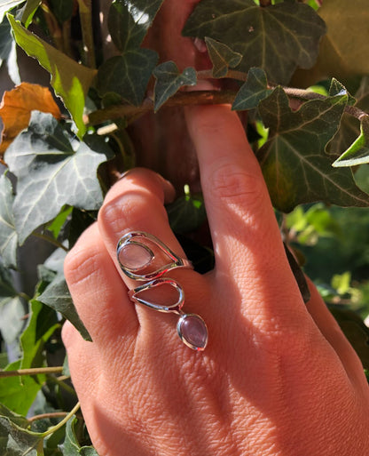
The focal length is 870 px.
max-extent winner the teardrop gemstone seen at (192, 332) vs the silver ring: the silver ring
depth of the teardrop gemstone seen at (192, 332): 0.259 meters
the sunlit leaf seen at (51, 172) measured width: 0.040 meters
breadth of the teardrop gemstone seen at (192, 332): 0.008 meters
